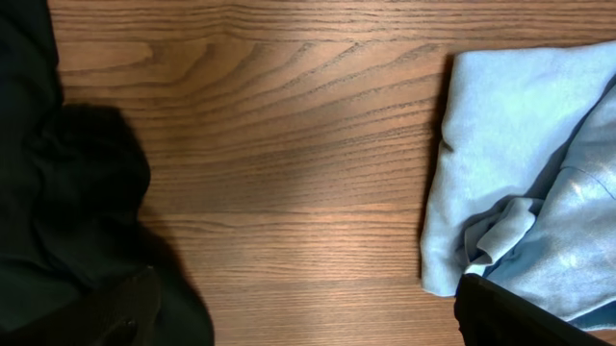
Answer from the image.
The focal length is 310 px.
Input: What's the forward offset of the black garment seen at <58, 192> from the fingertips along the tool axis? I need it in centimeters. No need to be exact. Digits only.
Output: 10
Input: How far is the shirt seen at <521, 164> in front of your fingers, counting only the gripper's forward direction? I need it in centimeters. No need to be exact. Digits only.
Output: 13
Input: Give me the side offset to the black garment seen at <58, 192>, measured from the fingertips. I need it in centimeters. No need to be exact.
Output: left 16
Input: From the wrist camera, does the shirt seen at <521, 164> show up left or right of the gripper?
Output: right
